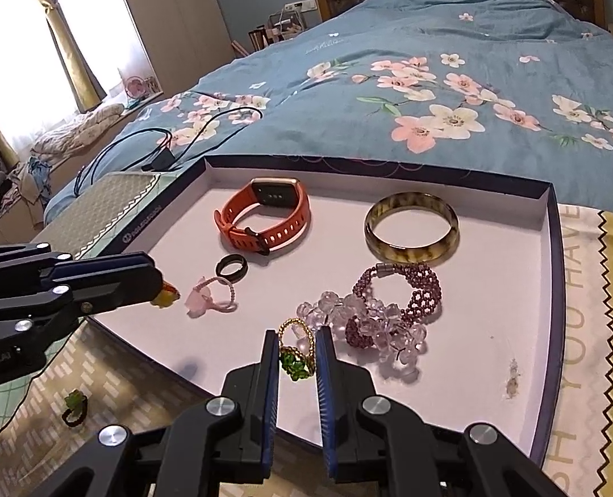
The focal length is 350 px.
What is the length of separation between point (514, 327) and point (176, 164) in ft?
2.269

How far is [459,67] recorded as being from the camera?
0.655m

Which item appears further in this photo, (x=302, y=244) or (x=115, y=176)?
(x=115, y=176)

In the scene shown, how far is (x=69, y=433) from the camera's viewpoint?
0.162 meters

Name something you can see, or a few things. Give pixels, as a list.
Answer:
- green beaded ring [295, 362]
- bead bracelets [378, 316]

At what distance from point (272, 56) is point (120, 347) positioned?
1.217m

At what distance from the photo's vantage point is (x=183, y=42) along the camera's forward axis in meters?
2.188

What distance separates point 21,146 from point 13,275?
2.482 m

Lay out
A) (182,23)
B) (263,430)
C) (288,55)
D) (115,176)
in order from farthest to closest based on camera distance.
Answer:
(182,23) > (288,55) > (115,176) > (263,430)

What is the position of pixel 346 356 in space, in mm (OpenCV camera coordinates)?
(21, 55, 171)

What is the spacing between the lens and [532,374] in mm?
134

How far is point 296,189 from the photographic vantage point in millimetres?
252

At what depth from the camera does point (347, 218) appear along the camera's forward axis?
0.815ft

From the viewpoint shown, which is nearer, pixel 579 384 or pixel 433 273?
pixel 579 384

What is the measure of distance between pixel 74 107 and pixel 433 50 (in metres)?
2.424

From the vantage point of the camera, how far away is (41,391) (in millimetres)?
189

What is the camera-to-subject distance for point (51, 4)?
57.20 inches

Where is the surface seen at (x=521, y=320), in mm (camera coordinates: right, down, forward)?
(114, 37, 157)
